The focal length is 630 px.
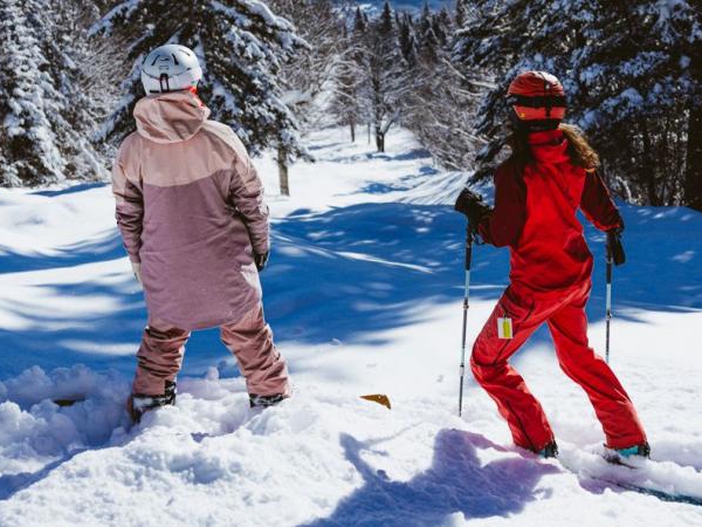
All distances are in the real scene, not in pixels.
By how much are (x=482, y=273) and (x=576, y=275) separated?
632 cm

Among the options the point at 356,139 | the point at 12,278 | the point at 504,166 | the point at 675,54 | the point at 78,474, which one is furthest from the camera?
the point at 356,139

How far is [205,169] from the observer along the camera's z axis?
298 centimetres

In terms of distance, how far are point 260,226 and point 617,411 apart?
198 centimetres

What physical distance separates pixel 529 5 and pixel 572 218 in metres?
13.7

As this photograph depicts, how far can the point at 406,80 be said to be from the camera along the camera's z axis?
55473 mm

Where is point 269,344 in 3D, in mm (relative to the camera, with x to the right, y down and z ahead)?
(-432, 432, 3354)

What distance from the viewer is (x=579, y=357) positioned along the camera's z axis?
311 cm

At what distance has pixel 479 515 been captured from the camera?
8.10 feet

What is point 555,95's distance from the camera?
2878 millimetres

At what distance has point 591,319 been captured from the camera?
537 centimetres

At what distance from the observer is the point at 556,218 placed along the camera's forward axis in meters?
2.95

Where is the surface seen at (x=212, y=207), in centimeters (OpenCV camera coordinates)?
(-67, -27, 304)

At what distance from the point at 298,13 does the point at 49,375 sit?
2572 centimetres

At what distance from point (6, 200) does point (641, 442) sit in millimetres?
12921

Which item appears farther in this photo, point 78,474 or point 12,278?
point 12,278

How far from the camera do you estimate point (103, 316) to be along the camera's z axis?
232 inches

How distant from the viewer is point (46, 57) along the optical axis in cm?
2618

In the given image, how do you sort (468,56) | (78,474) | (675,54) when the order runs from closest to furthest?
(78,474)
(675,54)
(468,56)

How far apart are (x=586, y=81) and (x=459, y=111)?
26212 mm

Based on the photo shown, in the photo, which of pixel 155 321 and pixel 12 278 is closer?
pixel 155 321

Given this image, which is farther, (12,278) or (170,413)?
(12,278)

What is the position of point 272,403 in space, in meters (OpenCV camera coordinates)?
(-0.42, 0.74, 3.33)
